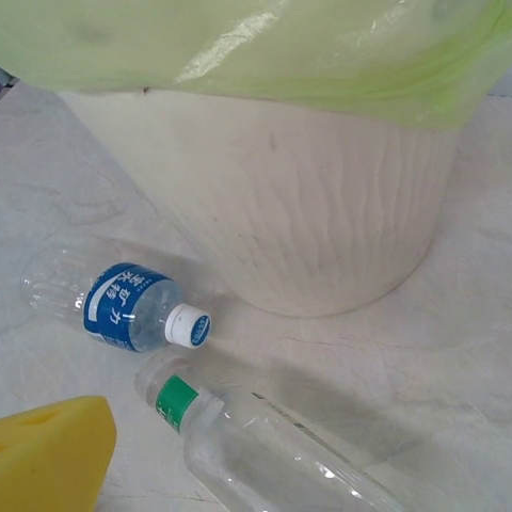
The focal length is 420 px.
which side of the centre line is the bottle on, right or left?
left
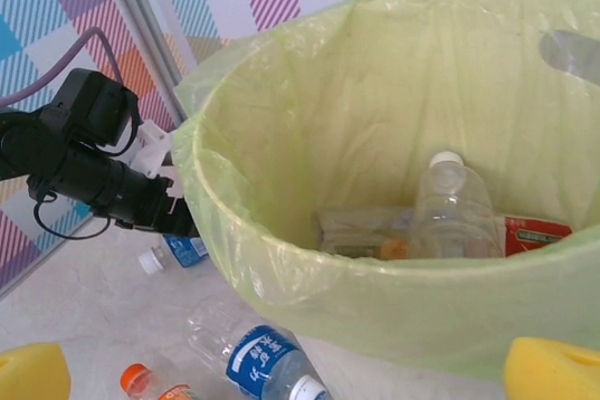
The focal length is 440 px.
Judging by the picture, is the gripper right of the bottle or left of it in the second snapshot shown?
left
